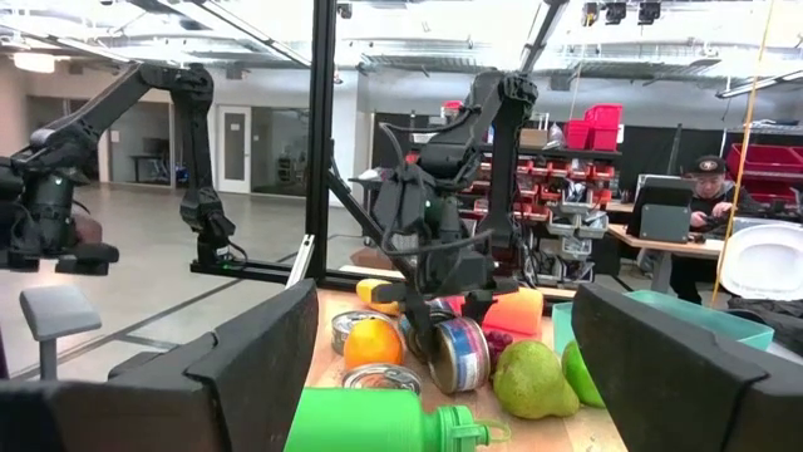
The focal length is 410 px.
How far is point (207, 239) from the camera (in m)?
0.830
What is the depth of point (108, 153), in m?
5.031
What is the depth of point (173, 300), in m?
2.804
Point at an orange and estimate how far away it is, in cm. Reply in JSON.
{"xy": [374, 347], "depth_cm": 46.7}
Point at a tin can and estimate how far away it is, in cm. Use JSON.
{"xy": [341, 319], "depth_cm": 57.4}
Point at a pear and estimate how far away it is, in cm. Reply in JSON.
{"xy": [536, 396], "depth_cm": 40.8}
